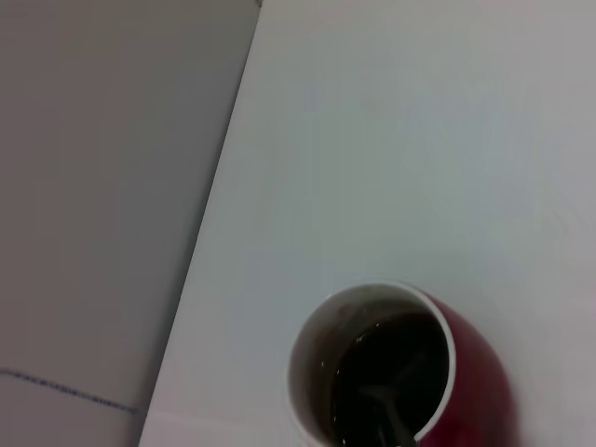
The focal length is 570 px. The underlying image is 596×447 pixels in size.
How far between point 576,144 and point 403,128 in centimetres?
11.4

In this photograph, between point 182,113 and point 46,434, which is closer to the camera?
point 46,434

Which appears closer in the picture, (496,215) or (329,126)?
(496,215)

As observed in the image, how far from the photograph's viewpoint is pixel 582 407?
10.23 inches

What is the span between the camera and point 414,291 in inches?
9.51

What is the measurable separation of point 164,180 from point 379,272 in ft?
0.624

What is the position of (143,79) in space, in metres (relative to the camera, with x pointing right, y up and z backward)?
(-0.112, 0.111, -0.432)

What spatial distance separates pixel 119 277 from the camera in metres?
0.399

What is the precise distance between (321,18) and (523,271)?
1.010 ft

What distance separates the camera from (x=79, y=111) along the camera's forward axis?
37.8cm

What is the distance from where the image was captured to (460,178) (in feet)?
1.152

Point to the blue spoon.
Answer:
(398, 426)

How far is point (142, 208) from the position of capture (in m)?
0.421

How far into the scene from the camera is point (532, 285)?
0.975 feet

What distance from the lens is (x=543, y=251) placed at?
302 mm

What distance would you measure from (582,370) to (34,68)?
345mm

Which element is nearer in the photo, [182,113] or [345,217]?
[345,217]

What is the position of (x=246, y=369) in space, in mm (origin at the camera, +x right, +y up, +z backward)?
(-30, -96, -378)
